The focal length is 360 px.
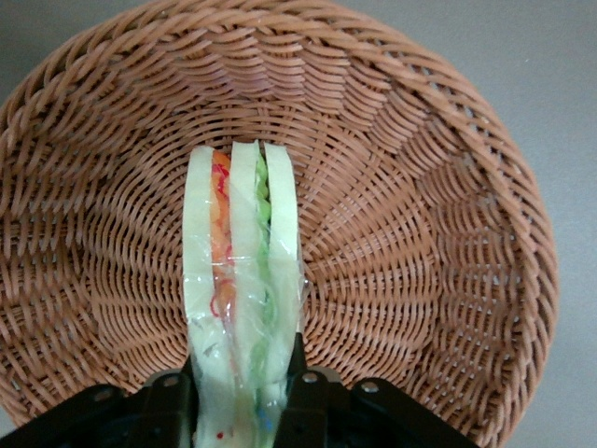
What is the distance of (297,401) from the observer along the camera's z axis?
103 mm

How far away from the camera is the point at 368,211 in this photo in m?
0.20

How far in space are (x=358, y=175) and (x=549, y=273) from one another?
0.10 m

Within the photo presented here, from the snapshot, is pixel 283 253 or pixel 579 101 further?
pixel 579 101

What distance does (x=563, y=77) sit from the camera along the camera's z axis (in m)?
0.19

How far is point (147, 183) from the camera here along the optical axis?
0.672 ft

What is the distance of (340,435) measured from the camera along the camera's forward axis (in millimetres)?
106

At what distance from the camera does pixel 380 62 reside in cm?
14.4

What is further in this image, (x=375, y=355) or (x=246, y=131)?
(x=375, y=355)

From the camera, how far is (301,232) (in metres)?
0.20

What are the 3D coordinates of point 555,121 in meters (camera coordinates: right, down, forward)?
(0.141, -0.059, 0.200)

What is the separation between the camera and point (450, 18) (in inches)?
7.50

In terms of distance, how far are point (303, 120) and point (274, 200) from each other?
64 millimetres

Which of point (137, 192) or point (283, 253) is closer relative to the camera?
point (283, 253)

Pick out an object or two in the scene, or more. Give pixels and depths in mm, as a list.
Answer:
- reddish-brown wicker basket (429, 243): 204 mm
- sandwich (243, 281): 139 mm

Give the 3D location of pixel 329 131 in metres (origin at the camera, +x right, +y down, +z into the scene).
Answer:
(0.015, -0.052, 0.193)

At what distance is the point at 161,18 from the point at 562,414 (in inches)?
12.84

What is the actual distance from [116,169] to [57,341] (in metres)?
0.11
